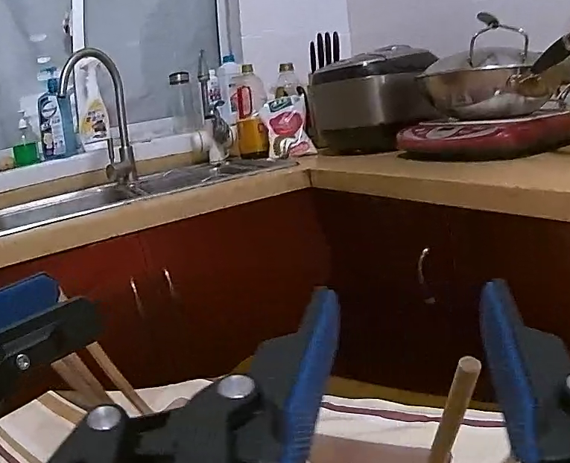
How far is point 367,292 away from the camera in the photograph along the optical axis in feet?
2.973

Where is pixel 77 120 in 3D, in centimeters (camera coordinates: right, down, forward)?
(-66.1, -31.1, 128.4)

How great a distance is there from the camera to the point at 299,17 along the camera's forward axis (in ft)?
4.959

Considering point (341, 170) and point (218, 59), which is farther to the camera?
point (218, 59)

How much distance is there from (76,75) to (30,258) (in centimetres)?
79.8

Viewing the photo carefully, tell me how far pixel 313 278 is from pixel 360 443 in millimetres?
784

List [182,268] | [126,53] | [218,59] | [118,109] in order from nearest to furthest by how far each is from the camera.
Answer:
[182,268] < [118,109] < [126,53] < [218,59]

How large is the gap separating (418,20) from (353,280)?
2.892 feet

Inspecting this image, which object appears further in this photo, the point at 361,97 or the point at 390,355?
the point at 361,97

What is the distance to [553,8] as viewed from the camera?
2.874 feet

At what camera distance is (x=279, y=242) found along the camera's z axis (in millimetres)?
961

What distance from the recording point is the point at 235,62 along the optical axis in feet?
4.833

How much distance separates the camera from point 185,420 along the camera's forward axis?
80 mm

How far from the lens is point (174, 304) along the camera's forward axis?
863 millimetres

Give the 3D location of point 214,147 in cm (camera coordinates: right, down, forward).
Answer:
(-21.2, -24.1, 132.7)

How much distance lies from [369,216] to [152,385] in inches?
21.39

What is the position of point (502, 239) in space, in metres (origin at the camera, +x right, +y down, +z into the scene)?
(0.289, 0.014, 0.565)

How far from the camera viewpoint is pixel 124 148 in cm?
119.7

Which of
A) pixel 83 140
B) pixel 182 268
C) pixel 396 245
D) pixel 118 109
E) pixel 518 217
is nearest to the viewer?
pixel 518 217

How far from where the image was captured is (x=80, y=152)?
128.5 centimetres

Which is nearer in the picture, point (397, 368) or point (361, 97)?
point (397, 368)

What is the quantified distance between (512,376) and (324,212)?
0.889m

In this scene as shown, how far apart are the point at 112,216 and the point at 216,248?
0.218 metres
